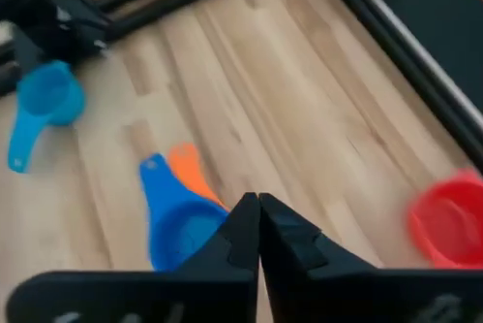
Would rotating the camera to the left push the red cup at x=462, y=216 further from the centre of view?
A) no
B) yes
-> B
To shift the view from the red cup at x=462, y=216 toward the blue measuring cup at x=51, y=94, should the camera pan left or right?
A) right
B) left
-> B
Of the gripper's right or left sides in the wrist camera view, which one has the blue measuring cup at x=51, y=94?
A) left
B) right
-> A
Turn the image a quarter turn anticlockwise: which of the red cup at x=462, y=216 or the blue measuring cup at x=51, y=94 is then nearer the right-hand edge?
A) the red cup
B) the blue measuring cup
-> A
